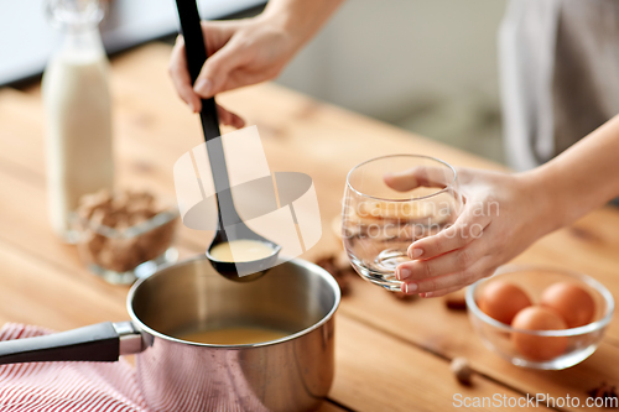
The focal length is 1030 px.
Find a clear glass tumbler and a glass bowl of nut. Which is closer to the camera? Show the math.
Clear glass tumbler: at (395, 210), depth ≈ 78.2 cm
Glass bowl of nut: at (125, 234), depth ≈ 107.5 cm
Compare the depths: 78.2 < 107.5
Answer: clear glass tumbler
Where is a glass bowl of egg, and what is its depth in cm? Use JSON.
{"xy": [540, 314], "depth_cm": 93.7}
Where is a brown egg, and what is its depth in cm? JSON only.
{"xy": [539, 342], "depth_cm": 92.1}
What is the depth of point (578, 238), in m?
1.160
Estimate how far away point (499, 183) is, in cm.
85.3
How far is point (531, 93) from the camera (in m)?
1.471
